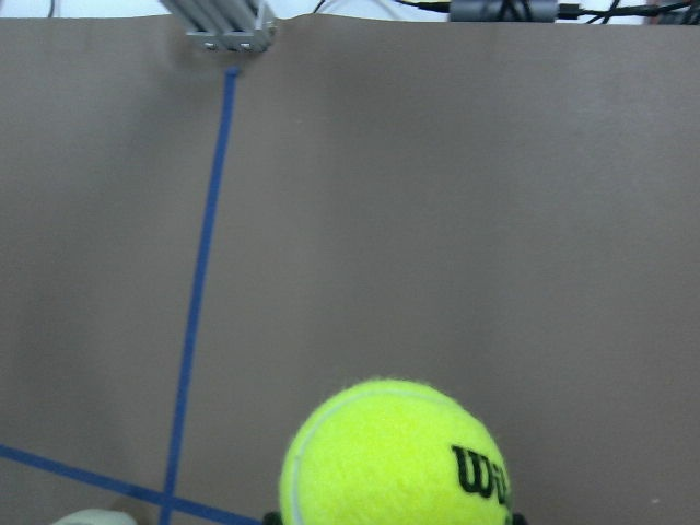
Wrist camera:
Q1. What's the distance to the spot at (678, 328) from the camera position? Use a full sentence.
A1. The spot at (678, 328) has a depth from the camera of 32.4 cm.

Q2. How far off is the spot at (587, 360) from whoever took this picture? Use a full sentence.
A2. The spot at (587, 360) has a depth from the camera of 33.6 cm.

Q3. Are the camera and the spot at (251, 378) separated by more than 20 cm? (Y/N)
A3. Y

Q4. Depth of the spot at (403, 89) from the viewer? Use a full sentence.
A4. Measured from the camera, the spot at (403, 89) is 39.6 cm away.

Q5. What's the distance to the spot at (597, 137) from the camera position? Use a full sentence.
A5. In this image, the depth of the spot at (597, 137) is roughly 35.3 cm.

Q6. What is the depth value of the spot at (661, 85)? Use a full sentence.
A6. From the viewpoint of this photo, the spot at (661, 85) is 34.6 cm away.

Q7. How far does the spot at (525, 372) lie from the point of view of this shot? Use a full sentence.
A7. The distance between the lens and the spot at (525, 372) is 34.5 cm.

